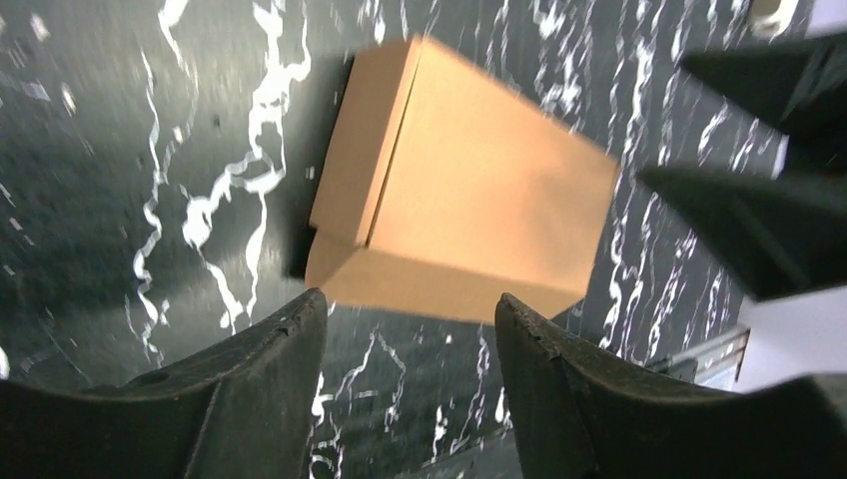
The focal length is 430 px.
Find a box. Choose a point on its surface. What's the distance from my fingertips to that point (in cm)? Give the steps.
Where the fingertips would meet: at (408, 295), depth ≈ 14.9 cm
Box: at (459, 209), depth ≈ 20.8 cm
Ahead = object depth - fingertip depth = 20.8 - 14.9 = 5.9 cm
Right of the fingertips ≈ 2.4 cm
Down from the fingertips ≈ -3.4 cm
Distance = sqrt(ahead^2 + right^2 + down^2) = sqrt(5.9^2 + 2.4^2 + (-3.4)^2) = 7.2 cm
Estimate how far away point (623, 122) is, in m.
0.37
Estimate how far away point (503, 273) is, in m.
0.23
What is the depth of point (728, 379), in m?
0.69
